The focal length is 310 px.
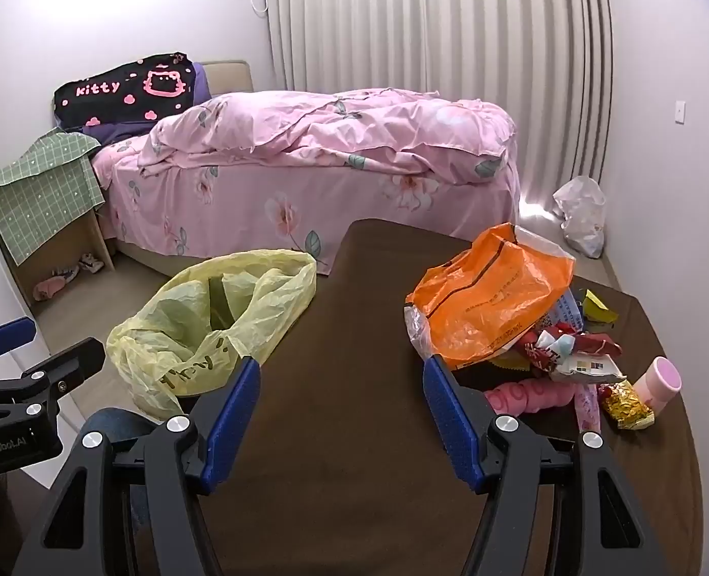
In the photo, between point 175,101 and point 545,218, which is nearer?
point 175,101

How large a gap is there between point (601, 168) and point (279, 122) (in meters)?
2.173

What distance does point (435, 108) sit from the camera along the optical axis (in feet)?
1.613

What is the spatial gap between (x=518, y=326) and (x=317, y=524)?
0.197 m

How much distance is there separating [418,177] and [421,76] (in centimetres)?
193.9

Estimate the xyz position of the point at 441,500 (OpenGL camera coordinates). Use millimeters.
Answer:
(63, -151, -182)

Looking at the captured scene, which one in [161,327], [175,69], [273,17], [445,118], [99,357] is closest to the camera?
[99,357]

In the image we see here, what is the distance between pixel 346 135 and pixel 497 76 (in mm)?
1840

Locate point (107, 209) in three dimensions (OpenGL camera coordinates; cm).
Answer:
(-128.9, 40.8, -123.9)

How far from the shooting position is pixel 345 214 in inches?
25.26

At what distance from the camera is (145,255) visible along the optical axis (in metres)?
1.242

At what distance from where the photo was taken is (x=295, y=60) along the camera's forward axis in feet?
7.117

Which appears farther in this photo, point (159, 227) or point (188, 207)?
point (159, 227)

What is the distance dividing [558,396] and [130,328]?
485mm

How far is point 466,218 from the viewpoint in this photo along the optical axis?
1.719 feet

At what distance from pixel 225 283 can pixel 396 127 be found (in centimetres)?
41.0

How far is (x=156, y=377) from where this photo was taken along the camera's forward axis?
25.4cm

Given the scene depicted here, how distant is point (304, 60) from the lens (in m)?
2.148

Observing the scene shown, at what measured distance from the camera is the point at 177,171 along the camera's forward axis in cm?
82.8

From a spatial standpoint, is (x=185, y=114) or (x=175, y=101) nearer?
(x=185, y=114)

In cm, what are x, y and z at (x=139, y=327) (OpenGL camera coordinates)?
(-27.3, -5.2, -33.3)

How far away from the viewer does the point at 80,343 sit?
4.29 inches

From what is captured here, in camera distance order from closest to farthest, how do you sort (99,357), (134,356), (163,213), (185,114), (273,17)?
(99,357) < (134,356) < (185,114) < (163,213) < (273,17)
